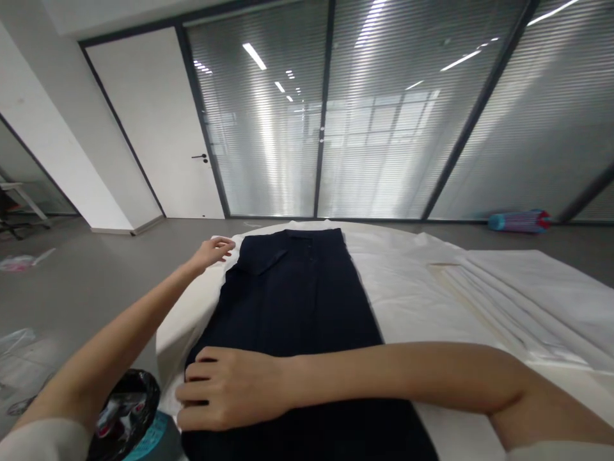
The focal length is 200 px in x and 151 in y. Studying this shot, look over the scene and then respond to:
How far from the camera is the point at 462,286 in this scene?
20.03 inches

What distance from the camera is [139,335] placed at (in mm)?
240

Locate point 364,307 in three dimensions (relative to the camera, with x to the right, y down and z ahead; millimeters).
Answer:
(107, 199, 430)

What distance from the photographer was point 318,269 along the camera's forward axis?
529 millimetres

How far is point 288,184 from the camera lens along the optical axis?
554.6cm

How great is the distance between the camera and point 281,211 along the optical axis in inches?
203.43

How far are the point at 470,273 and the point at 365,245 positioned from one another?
23.1 centimetres

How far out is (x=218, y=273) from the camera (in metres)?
0.50

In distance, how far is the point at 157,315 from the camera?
0.27 metres

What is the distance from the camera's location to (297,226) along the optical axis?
0.78 m

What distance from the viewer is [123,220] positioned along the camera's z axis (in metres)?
1.98

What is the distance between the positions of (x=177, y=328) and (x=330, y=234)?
1.769ft

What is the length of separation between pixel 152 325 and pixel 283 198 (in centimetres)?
512.5

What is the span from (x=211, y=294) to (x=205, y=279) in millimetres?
67

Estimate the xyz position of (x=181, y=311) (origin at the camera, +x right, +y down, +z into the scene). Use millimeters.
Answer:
(-260, 228, 378)

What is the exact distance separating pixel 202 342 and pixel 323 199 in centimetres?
377.0

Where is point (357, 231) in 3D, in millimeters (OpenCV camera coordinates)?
(161, 5, 737)
